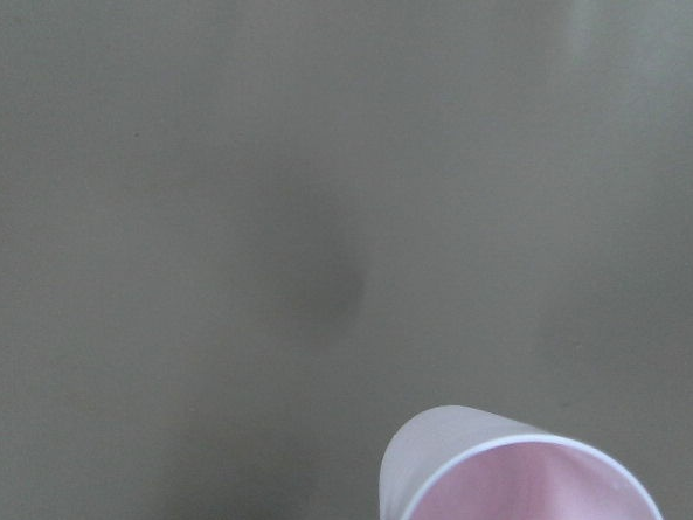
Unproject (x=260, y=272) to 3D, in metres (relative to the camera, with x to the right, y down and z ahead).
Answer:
(-0.040, 0.006, 0.253)

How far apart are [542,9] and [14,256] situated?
10.85 inches

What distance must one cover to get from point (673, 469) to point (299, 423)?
18.6 cm

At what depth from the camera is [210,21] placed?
0.255 meters

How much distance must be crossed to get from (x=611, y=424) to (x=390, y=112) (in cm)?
18.6

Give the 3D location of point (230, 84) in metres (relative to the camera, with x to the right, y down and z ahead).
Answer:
(-0.054, -0.082, 0.255)

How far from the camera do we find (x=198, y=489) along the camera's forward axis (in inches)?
9.73

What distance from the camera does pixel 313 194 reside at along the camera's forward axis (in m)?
0.256

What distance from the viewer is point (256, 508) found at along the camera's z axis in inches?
9.80

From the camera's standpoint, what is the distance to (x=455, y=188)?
0.262 metres

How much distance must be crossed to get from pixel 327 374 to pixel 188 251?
0.282 feet

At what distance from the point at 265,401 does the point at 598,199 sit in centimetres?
18.8

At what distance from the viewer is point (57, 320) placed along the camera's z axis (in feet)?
0.804

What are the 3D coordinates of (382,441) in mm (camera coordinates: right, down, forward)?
(17, 85, 255)

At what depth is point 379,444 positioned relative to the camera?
0.254m

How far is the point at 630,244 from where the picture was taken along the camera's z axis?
268 mm

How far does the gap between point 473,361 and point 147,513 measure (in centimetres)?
16.5

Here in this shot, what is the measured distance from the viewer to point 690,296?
0.884 ft
